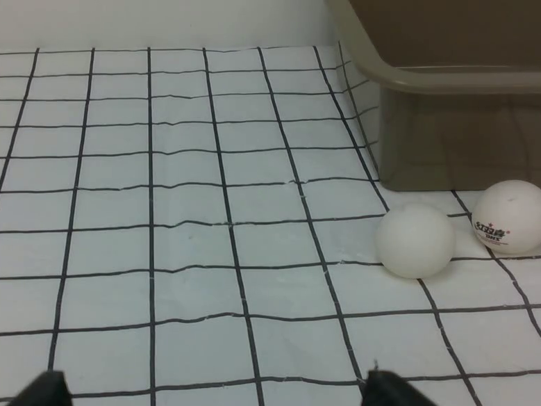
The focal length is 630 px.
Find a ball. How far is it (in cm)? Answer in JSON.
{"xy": [415, 230], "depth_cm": 32.4}
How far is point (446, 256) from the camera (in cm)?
32.7
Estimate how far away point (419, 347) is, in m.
0.305
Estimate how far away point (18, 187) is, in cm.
40.4
